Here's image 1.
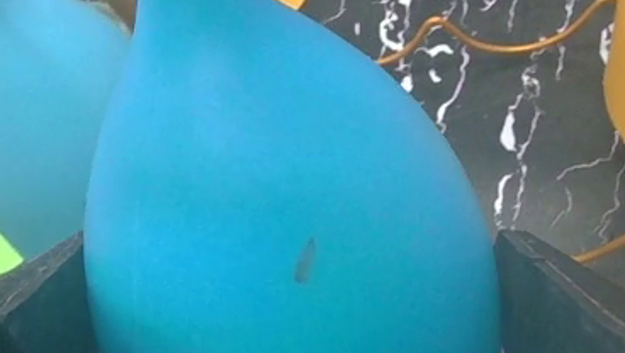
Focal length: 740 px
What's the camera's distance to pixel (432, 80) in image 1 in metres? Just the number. 0.483
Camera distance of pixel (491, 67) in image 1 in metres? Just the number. 0.476
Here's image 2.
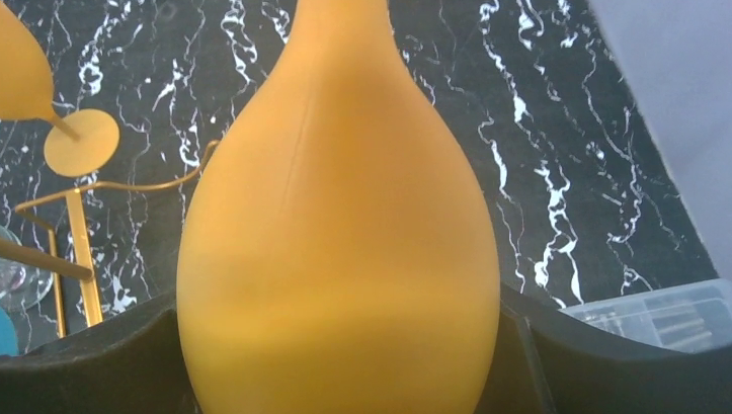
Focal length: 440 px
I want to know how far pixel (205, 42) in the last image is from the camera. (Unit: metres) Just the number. 0.464
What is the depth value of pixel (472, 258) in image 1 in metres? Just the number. 0.120
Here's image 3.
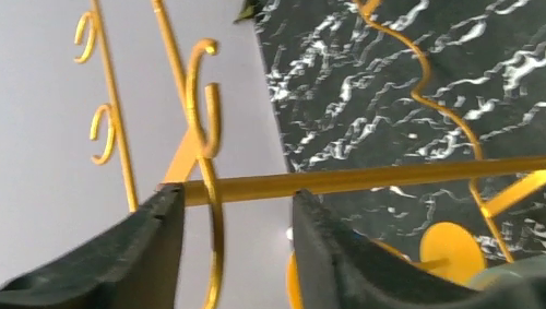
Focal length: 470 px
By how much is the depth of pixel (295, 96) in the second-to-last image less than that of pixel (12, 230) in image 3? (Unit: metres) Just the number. 0.465
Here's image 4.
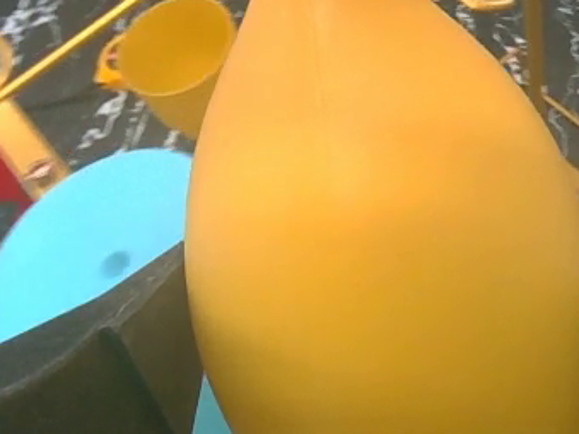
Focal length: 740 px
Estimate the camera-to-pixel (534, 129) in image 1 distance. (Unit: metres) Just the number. 0.450
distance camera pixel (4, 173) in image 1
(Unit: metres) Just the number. 0.231
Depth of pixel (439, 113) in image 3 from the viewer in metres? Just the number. 0.478
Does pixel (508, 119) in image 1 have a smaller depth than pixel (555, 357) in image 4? no
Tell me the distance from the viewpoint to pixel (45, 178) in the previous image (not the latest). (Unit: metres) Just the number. 0.581
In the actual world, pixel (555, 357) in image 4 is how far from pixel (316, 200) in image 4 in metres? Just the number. 0.042
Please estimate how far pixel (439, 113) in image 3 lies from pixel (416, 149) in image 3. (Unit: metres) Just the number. 0.048
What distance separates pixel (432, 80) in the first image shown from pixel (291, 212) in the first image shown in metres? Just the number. 0.400
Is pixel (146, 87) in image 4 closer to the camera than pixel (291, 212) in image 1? no
